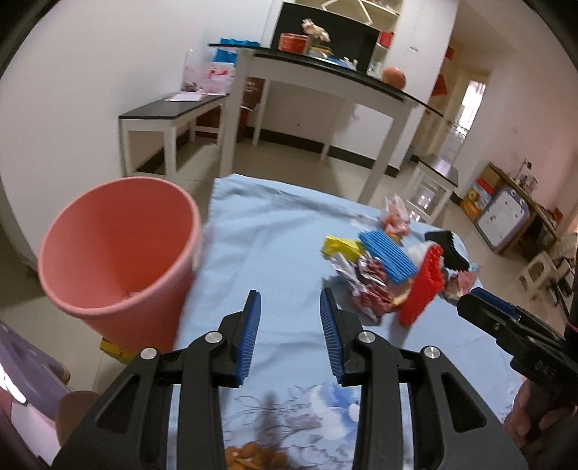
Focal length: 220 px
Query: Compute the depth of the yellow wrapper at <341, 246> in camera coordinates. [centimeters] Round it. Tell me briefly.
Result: It's 28 cm away.
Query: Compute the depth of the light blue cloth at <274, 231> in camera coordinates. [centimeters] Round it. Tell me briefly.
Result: It's 30 cm away.
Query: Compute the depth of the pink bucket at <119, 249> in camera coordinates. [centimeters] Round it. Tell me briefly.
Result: It's 29 cm away.
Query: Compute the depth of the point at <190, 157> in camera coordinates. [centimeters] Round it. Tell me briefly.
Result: It's 137 cm away.
